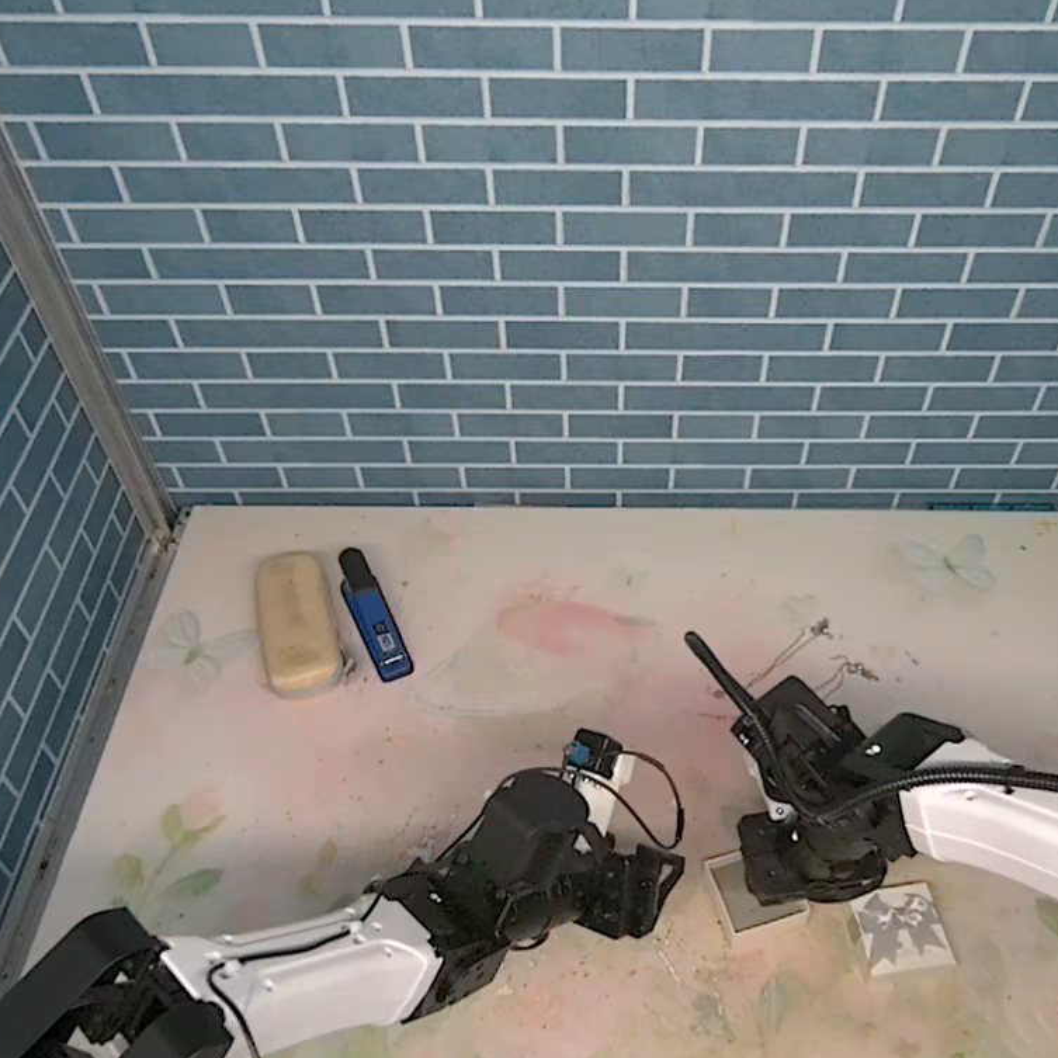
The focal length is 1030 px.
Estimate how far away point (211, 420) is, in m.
1.170
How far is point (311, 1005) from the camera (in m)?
0.537
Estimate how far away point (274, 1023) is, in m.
0.515
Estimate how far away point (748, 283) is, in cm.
103.6
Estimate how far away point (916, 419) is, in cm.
117.2
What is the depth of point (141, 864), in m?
0.951
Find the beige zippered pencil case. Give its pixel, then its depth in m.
(298, 632), 1.076 m
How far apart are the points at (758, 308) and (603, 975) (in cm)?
66.4
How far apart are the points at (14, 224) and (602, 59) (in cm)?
56.0
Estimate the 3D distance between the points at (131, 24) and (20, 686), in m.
0.594
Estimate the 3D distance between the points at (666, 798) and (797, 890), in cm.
12.9
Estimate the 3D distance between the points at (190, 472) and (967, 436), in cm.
91.5
